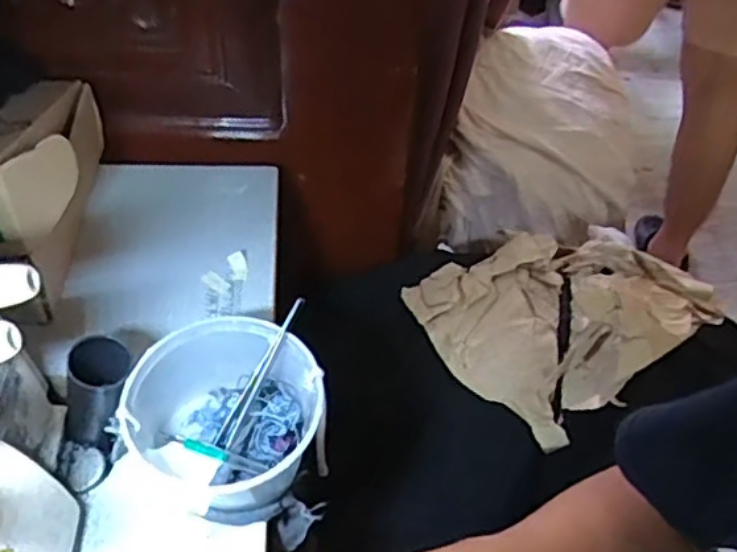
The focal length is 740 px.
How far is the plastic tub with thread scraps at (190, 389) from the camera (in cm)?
46.2
